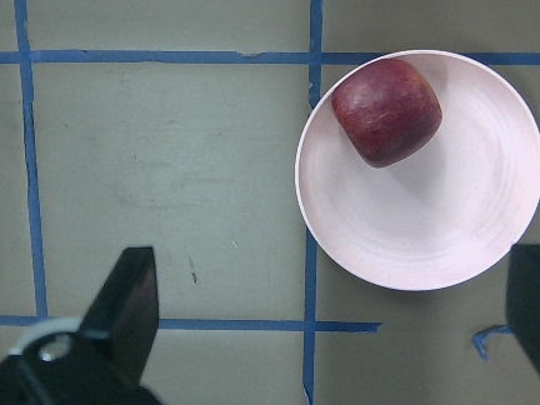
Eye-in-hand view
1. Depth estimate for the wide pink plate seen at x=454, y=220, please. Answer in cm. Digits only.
49.2
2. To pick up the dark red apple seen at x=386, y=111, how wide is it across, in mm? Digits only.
69
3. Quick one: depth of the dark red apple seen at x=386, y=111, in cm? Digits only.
40.3
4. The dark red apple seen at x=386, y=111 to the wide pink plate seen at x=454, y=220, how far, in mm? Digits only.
146
